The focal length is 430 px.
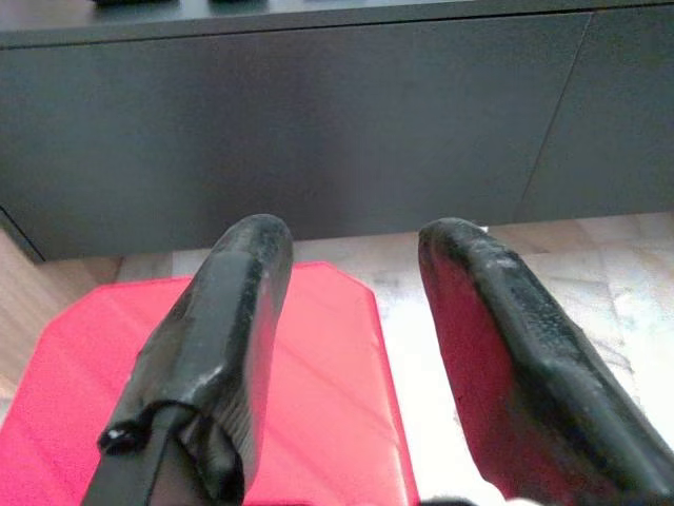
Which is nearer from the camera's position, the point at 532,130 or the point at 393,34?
the point at 393,34

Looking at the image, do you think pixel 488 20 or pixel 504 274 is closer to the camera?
pixel 504 274

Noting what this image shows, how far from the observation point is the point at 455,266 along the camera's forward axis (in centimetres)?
7.7

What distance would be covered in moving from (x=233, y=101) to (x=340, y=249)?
21.00 inches

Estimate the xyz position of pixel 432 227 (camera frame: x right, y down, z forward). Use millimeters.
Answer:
(22, -4, 94)

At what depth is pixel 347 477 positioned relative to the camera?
0.22m

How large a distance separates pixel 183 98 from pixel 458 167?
33.9cm

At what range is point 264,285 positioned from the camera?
0.227ft

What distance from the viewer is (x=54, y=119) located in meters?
0.46

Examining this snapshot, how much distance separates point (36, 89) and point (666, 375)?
0.98 metres

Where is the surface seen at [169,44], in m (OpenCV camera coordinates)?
(-0.162, -0.196, 0.412)

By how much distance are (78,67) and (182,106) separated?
102 millimetres

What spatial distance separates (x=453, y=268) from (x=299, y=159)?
46.0 centimetres

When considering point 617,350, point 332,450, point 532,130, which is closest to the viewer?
point 332,450

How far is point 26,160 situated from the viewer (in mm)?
493

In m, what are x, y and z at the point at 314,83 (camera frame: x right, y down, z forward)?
(-0.022, -0.173, 0.450)

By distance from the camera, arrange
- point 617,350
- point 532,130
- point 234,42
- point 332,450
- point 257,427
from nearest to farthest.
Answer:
point 257,427, point 332,450, point 234,42, point 532,130, point 617,350

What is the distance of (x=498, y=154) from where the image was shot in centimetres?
53.6

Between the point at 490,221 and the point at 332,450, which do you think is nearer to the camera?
the point at 332,450

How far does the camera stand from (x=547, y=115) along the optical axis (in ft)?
1.64

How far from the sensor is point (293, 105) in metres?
0.47

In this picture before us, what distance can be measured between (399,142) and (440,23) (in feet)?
0.45

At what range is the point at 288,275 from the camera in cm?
9.2
